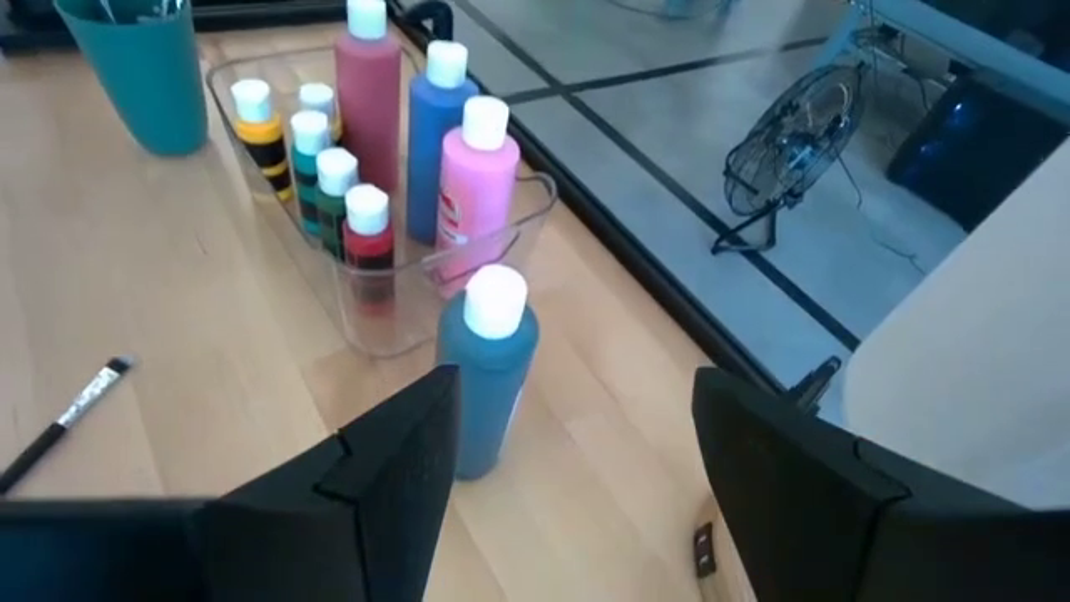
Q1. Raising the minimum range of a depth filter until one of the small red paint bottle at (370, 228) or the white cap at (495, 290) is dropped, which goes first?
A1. The white cap

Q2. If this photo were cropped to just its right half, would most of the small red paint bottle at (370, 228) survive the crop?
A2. No

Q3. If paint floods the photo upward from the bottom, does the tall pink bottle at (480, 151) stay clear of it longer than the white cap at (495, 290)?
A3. Yes

